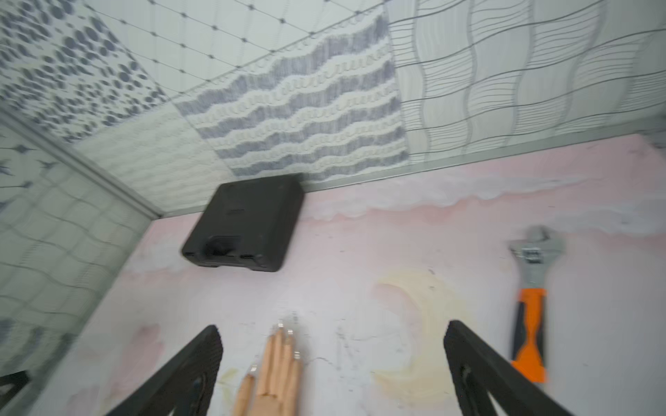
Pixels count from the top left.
### Should you shift left or right to be lined up with the black case @ (244,228)?
left

### How far away is the whole orange-handled wrench @ (535,252) from the hand's fingertips?
32.7 centimeters

### Forward distance along the gripper's axis, fingertips to the black case @ (244,228)?
32.0 centimeters

